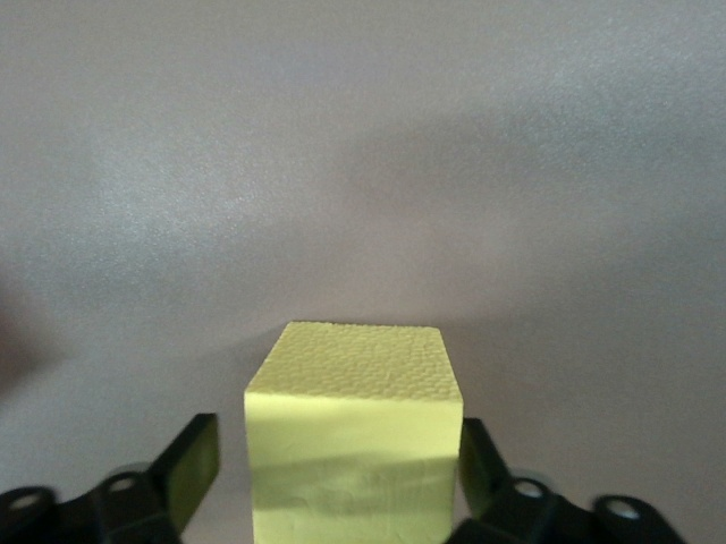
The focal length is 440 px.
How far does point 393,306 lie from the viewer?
17.4cm

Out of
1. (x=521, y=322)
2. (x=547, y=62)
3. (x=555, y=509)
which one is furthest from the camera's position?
(x=521, y=322)

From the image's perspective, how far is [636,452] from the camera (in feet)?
0.603

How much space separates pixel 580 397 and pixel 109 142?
0.211 metres

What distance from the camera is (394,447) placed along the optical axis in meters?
0.120

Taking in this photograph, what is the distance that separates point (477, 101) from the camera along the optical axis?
6.16 inches

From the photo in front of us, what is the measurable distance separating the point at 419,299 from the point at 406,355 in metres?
0.032

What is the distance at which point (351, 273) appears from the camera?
0.565 ft

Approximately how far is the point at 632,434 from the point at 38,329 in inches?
9.97

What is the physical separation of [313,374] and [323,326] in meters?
0.042

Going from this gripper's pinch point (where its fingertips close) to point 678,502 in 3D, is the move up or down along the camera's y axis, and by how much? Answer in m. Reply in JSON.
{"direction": "down", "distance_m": 0.035}

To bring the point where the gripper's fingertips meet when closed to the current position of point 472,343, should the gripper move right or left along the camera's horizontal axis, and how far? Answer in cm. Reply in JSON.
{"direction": "right", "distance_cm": 5.3}

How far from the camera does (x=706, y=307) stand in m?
0.169

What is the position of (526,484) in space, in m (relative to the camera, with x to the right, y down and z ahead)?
(0.039, 0.051, 0.107)

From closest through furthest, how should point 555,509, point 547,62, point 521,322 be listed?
1. point 555,509
2. point 547,62
3. point 521,322

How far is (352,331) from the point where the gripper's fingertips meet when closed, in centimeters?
4.2

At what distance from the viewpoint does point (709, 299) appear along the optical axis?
6.63 inches

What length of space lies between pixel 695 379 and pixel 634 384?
2.4 cm

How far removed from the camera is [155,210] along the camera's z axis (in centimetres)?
17.0

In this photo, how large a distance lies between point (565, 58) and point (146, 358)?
199 mm

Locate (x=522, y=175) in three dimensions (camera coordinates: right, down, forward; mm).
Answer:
(57, -37, 161)

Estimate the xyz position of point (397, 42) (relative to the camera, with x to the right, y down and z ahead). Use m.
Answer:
(0.011, -0.082, 0.153)

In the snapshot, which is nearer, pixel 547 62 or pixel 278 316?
pixel 547 62

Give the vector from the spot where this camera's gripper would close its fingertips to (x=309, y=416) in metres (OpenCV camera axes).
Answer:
(-0.005, -0.024, -0.044)

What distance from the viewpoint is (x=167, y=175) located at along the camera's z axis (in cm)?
16.7

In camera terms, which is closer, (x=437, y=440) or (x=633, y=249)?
(x=437, y=440)
